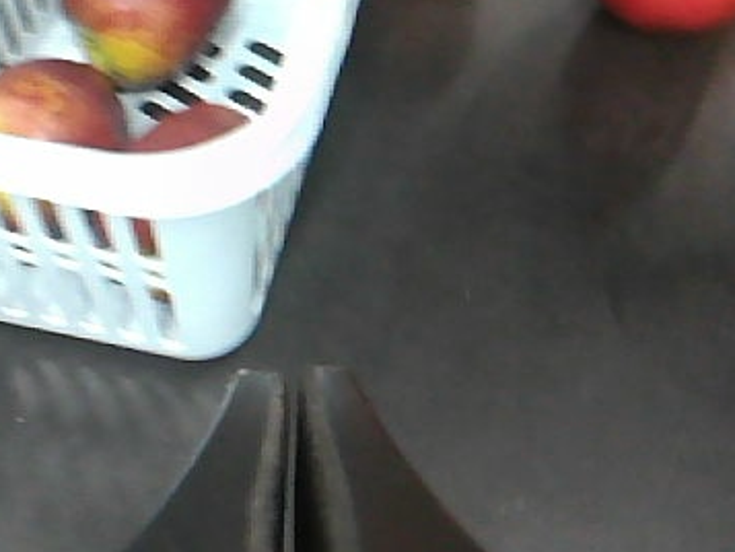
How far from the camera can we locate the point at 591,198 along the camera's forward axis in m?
0.481

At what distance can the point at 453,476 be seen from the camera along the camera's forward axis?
0.397 metres

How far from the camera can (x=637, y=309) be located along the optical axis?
446 millimetres

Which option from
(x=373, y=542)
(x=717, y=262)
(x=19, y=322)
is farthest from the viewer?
(x=717, y=262)

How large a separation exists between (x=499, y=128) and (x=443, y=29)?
76 millimetres

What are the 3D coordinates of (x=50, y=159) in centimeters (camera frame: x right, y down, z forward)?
(-9.2, -3.4, 29.1)

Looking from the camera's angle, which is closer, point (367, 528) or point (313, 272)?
point (367, 528)

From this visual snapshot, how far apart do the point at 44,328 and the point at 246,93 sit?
157mm

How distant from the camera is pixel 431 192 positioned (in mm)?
478

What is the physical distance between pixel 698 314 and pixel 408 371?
5.00 inches

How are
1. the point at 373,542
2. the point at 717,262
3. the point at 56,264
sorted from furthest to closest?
the point at 717,262 > the point at 56,264 > the point at 373,542

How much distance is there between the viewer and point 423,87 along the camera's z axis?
0.519m

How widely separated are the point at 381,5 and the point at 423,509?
495 mm

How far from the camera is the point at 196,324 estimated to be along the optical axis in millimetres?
376

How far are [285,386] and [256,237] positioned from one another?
0.247 m

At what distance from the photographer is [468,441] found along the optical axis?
15.98 inches

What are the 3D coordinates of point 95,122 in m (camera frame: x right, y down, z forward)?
(-0.109, -0.061, 0.402)

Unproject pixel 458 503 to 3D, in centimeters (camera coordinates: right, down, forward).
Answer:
(3.3, 8.4, 39.1)

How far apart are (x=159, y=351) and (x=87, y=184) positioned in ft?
0.411

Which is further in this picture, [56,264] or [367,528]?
[56,264]

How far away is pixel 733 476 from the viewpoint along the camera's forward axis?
1.331ft

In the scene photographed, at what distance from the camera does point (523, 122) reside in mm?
507
